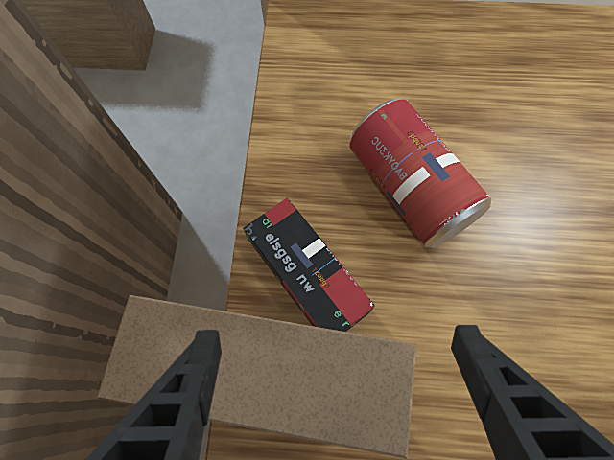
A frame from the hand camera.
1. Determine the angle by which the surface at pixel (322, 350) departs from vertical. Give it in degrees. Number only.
90
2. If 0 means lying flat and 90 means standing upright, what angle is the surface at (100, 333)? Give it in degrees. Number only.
90
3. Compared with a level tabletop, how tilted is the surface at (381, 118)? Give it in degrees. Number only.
17
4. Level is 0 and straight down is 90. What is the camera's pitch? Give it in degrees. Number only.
70
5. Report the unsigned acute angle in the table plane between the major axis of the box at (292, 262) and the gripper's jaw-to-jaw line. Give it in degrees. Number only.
54
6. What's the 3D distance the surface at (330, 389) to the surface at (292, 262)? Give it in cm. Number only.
21.1
